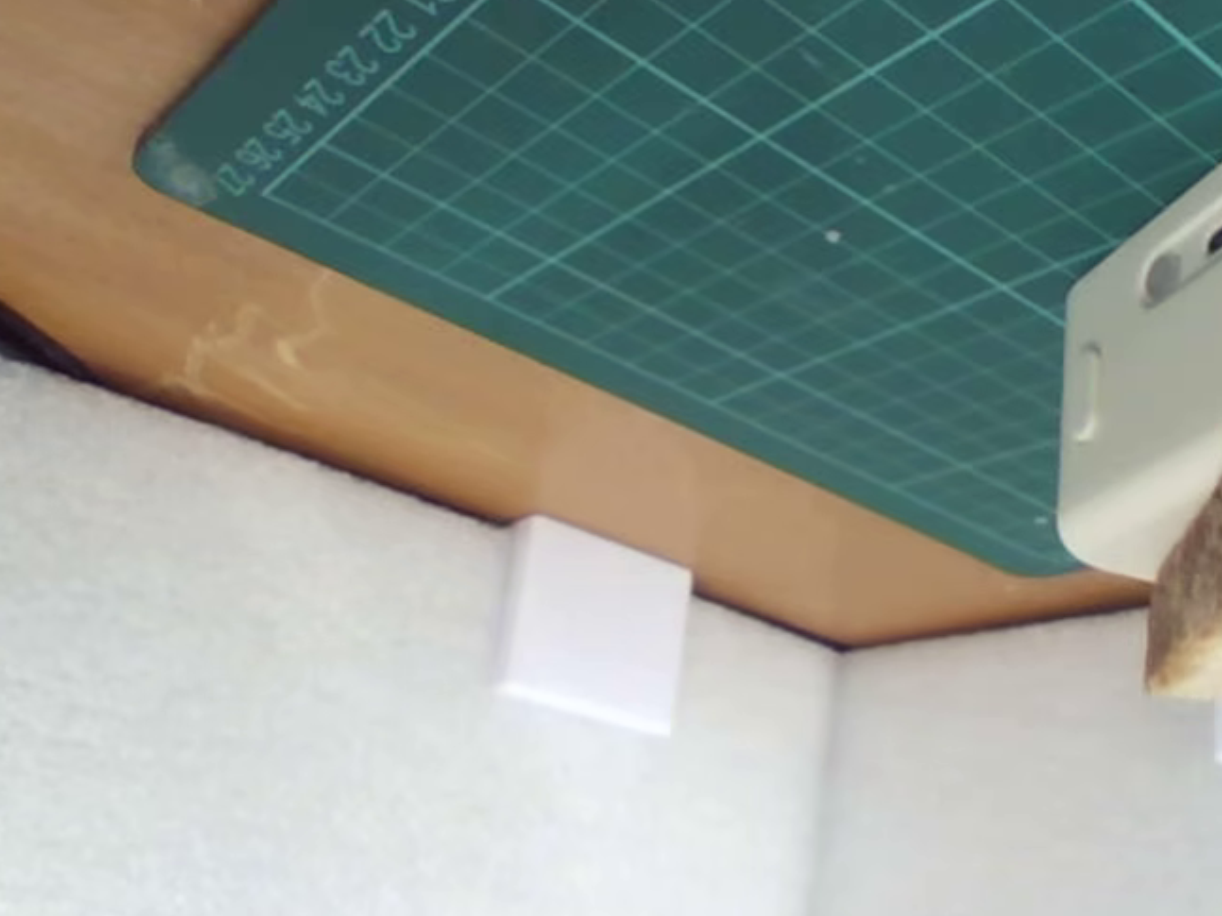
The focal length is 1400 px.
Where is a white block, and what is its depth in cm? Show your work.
Pixel: (601, 595)
Edge pixels: (580, 714), (604, 540)
Size in pixels = sqrt((604 - 580)**2 + (714 - 540)**2) = 176 px
Actual size ~ 6.7 cm
Depth = focal length * actual size / size in pixels = 1400 * 6.7 / 176 = 53.3 cm
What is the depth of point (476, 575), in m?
0.517
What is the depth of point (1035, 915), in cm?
50.8
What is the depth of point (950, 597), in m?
0.548
